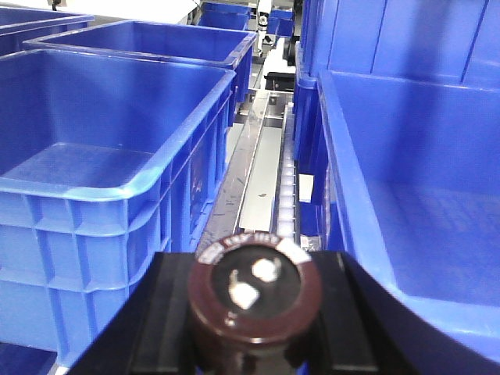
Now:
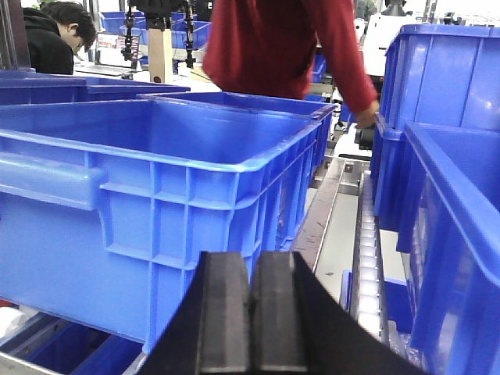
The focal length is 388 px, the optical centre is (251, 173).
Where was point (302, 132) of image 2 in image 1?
[211, 98]
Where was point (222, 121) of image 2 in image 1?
[128, 72]
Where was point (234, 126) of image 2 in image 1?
[143, 78]
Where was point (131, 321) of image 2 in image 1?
[40, 336]
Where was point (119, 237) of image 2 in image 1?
[7, 263]
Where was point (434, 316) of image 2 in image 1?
hidden
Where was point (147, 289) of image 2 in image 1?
[49, 309]
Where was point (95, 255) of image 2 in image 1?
out of view
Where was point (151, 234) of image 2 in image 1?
[40, 262]
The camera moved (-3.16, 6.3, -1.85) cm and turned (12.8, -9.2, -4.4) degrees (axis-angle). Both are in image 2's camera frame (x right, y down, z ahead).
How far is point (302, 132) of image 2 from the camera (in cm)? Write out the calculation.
Same point in image 1: (211, 98)
Lens distortion: small
With the camera's turn undone = (211, 98) rotated by (-12.8, 9.2, 4.4) degrees = (276, 185)
Disparity in y = 185 - 132 = 53 px
Pixels from centre = 185 - 173 = 12 px
Depth = (focal length · move down - pixels from centre · move ahead) / disparity = (388 · 6.3 - 12 · (-1.85)) / 53 = (2444.4 - (-22.2)) / 53 = 2466.6 / 53 = 46.5 cm
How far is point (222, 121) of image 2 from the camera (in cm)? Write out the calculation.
Same point in image 1: (128, 72)
Lens distortion: small
With the camera's turn undone = (128, 72) rotated by (-12.8, 9.2, 4.4) degrees = (201, 157)
Disparity in y = 157 - 121 = 36 px
Pixels from centre = 157 - 173 = -16 px
Depth = (focal length · move down - pixels from centre · move ahead) / disparity = (388 · 6.3 - (-16) · (-1.85)) / 36 = (2444.4 - 29.6) / 36 = 2414.8 / 36 = 67.1 cm
